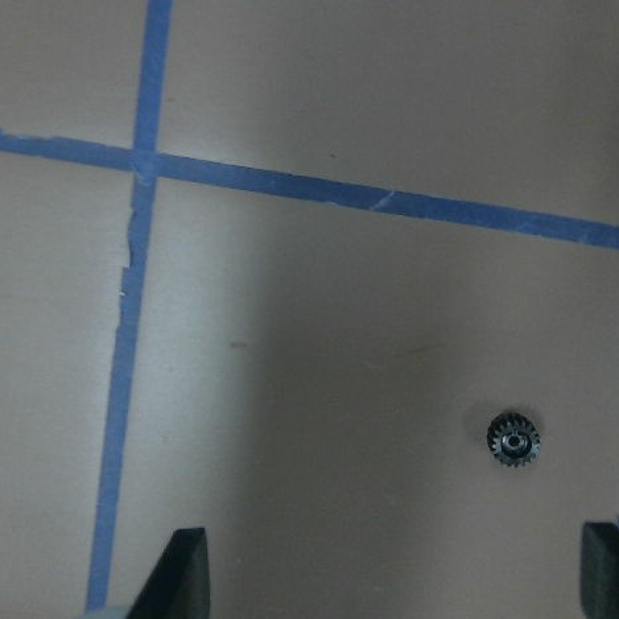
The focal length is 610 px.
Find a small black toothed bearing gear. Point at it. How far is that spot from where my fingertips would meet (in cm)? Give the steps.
Where the fingertips would meet: at (390, 538), depth ≈ 16.0 cm
Small black toothed bearing gear: at (514, 438), depth ≈ 27.3 cm
Forward = object depth − fingertip depth = 27.3 − 16.0 = 11.3 cm
Right of the fingertips ≈ 6.4 cm
Down from the fingertips ≈ -0.4 cm
Distance = √(forward² + right² + down²) = √(11.3² + 6.4² + (-0.4)²) = 13.0 cm
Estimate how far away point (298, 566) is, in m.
0.292
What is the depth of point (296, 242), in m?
0.265
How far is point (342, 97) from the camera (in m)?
0.254
